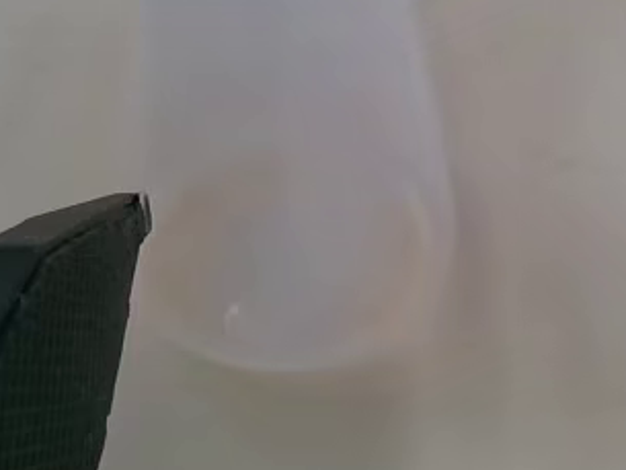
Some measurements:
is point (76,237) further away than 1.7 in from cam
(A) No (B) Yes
B
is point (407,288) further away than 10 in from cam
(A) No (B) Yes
A
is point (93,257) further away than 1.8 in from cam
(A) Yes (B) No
A
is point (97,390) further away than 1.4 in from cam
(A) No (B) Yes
B
